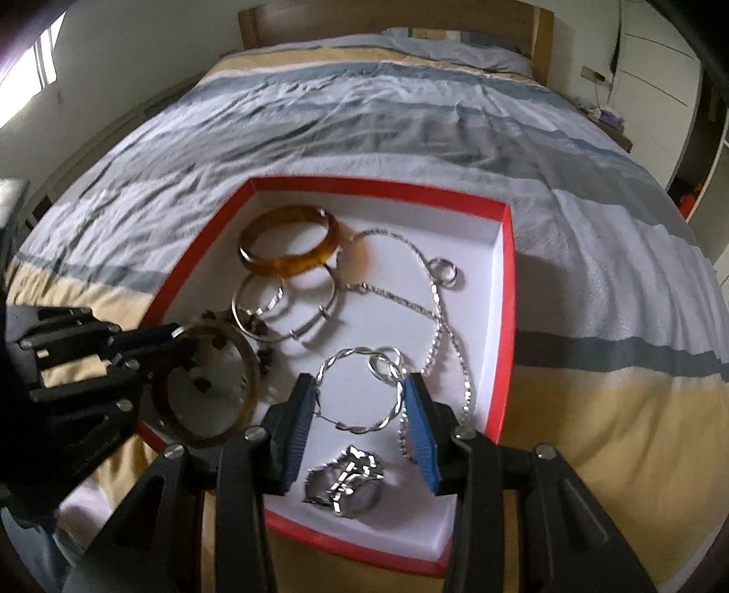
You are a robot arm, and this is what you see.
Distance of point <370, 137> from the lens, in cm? About 30 centimeters
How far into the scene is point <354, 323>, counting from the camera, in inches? About 6 inches
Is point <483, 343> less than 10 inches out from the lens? Yes
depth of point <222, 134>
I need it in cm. About 38 centimeters
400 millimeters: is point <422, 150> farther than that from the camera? No
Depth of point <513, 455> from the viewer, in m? About 0.07 meters
